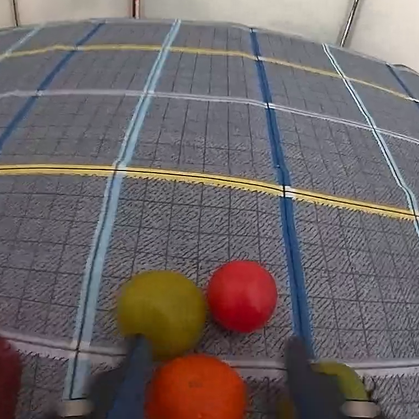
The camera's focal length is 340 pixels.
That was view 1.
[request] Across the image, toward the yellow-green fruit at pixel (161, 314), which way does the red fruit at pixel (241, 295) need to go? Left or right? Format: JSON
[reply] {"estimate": "left"}
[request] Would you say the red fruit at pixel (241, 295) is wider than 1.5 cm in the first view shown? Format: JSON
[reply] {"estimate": true}
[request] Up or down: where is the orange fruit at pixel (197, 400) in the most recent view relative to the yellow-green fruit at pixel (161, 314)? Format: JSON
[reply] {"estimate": "down"}
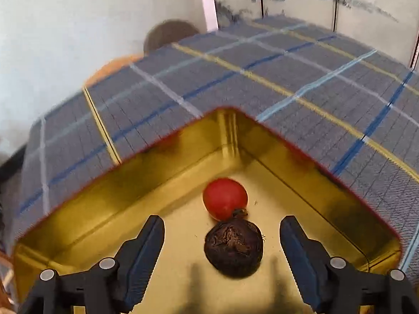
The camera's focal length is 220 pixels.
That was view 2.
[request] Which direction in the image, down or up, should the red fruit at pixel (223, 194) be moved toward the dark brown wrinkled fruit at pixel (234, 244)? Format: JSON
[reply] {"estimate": "down"}
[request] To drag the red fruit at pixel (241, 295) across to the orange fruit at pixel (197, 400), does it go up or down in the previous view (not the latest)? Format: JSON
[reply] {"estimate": "down"}
